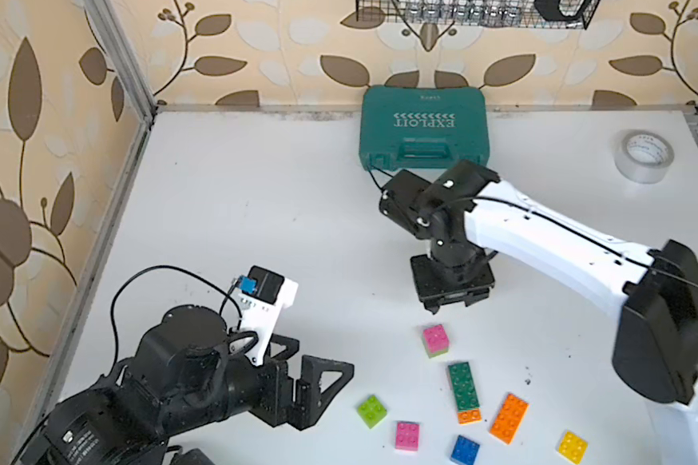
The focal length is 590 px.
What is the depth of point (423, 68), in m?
1.186
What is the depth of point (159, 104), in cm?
126.5
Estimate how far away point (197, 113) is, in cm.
123.0
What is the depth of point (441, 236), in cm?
64.0
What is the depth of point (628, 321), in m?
0.499
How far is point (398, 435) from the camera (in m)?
0.815
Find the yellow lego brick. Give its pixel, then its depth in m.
(571, 446), 0.814 m
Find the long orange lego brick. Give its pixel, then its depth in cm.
(509, 413), 84.3 cm
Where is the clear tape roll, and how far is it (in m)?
(643, 156), 1.145 m
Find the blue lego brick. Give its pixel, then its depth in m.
(464, 451), 0.801 m
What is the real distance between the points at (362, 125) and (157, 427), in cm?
74.8
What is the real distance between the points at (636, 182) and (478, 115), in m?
0.327
